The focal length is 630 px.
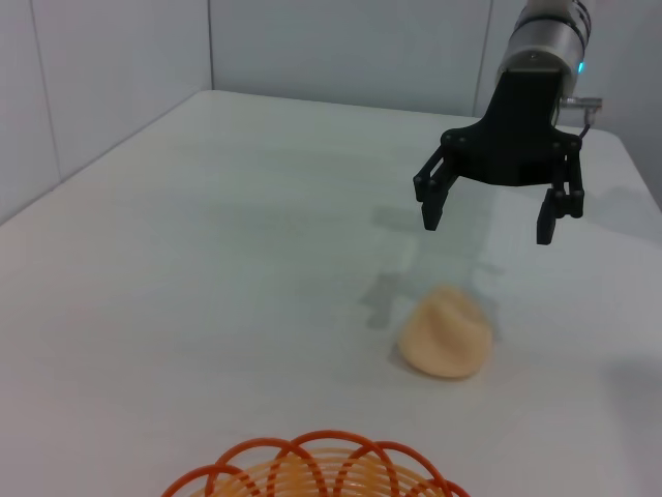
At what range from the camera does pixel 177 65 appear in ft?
2.594

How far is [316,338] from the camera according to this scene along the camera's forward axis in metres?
0.429

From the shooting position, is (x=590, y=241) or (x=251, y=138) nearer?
(x=590, y=241)

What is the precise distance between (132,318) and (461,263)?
26.5 centimetres

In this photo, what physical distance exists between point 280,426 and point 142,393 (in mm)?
85

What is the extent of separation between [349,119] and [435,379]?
498 millimetres

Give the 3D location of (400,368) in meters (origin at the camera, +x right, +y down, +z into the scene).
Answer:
(0.049, 0.075, 0.407)

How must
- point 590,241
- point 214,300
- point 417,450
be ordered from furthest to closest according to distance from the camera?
point 590,241 → point 214,300 → point 417,450

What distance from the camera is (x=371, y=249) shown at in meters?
0.536

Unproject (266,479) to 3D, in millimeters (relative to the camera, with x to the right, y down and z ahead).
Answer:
(-29, 115, 319)

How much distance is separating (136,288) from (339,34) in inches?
20.16

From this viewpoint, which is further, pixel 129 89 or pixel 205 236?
pixel 129 89

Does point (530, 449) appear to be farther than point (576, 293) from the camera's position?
No

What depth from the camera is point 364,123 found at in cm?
81.9

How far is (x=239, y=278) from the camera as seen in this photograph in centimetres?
48.6

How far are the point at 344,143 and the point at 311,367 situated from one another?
15.88 inches

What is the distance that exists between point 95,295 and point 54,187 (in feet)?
0.609

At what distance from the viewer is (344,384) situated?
1.282ft

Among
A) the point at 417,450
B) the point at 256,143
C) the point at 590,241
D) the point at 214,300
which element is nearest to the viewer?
the point at 417,450

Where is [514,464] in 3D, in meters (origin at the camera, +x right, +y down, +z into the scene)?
(0.104, 0.116, 0.346)

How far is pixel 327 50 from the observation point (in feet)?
2.786

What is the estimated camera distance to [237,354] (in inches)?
16.09

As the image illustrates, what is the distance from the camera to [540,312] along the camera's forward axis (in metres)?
0.474
